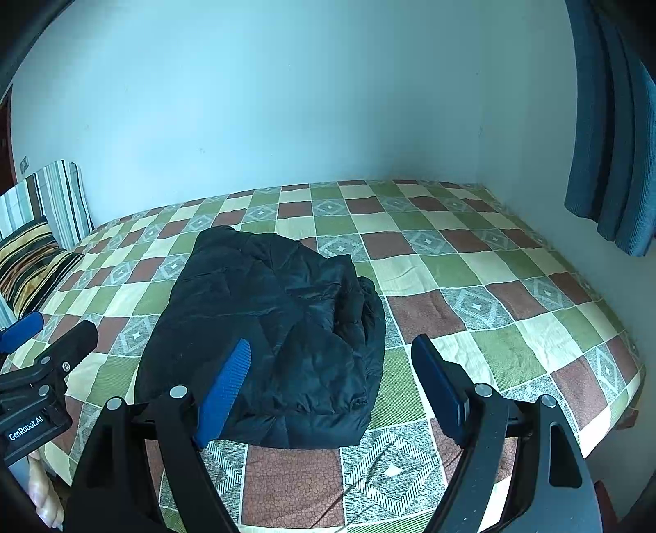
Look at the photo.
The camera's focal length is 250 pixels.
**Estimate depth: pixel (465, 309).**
36.0 centimetres

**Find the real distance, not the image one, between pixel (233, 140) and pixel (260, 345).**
83.8 centimetres

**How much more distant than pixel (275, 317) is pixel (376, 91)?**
45.7 centimetres

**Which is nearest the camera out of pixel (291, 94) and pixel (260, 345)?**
pixel (260, 345)

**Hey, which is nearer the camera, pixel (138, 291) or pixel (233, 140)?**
pixel (138, 291)

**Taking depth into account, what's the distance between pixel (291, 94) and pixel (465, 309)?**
83.4 centimetres

